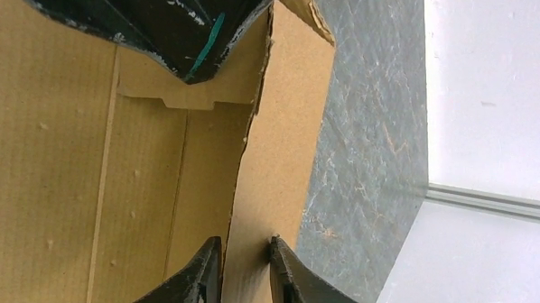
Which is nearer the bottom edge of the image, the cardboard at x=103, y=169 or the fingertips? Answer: the fingertips
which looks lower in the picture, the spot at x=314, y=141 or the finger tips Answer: the finger tips
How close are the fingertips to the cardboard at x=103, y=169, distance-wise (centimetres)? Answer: 8.5
